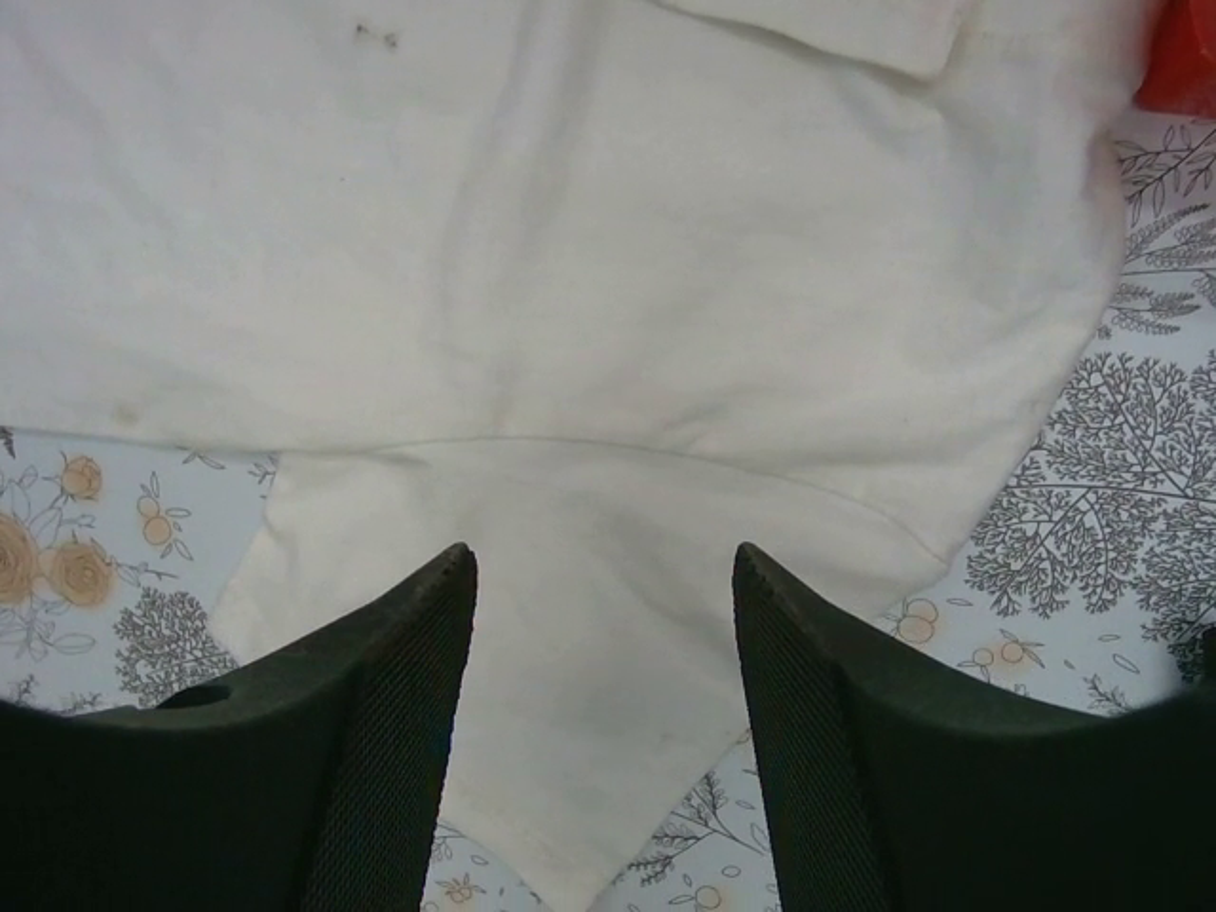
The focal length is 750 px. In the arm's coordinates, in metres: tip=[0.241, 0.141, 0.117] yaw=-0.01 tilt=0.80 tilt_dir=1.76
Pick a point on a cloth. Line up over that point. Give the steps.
Cloth: at (601, 293)
Going straight down, the gripper lands at: (668, 494)
Error right in the image ≈ -0.023 m
Error up in the image ≈ 0.066 m
Image right, in the arm's axes = (cos(yaw), sin(yaw)) = (cos(-0.01), sin(-0.01)) = (1.000, -0.010)
Image up, in the arm's axes = (-sin(yaw), cos(yaw)) = (0.010, 1.000)
Move = error right × image right + error up × image up = -0.023 × (1.000, -0.010) + 0.066 × (0.010, 1.000) = (-0.022, 0.066) m
New position = tip + move = (0.241, 0.141) + (-0.022, 0.066) = (0.219, 0.207) m
Length of the move = √((-0.022)² + 0.066²) = 0.070 m
Already lined up (within 0.02 m)? 0.070 ≥ 0.02, so no
